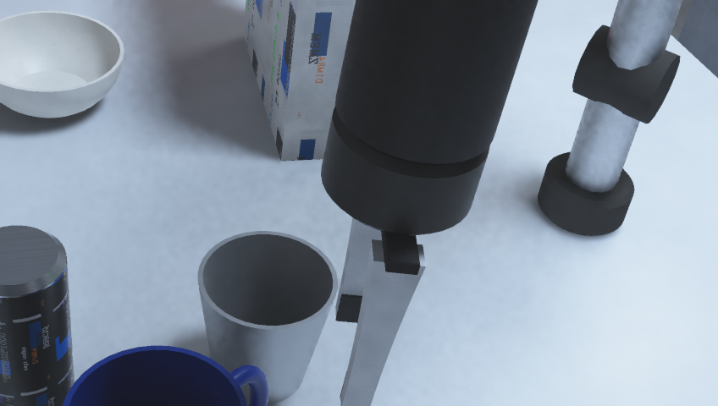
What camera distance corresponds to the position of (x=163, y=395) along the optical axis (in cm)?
57.5

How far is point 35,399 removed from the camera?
0.60 m

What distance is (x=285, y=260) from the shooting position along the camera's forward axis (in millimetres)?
683

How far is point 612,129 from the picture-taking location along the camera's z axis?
0.79 m

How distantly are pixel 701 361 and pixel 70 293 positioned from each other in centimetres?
43.3

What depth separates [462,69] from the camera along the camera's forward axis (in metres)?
0.38

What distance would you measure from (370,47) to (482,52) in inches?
1.59

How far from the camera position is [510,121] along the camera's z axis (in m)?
0.95

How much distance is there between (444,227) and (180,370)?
19.6 centimetres

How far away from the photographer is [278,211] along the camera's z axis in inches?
32.20

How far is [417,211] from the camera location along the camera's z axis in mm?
422

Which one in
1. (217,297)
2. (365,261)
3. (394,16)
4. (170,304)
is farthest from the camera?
(170,304)

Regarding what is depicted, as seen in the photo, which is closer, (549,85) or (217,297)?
(217,297)

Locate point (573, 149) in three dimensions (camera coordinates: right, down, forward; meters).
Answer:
(0.163, -0.041, 0.827)

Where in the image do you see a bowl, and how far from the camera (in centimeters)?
(57, 63), 91.1 centimeters

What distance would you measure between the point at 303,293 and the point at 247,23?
36.5 centimetres

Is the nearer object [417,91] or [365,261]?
[417,91]

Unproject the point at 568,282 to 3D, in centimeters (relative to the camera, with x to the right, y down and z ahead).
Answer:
(15.4, 5.8, 79.9)
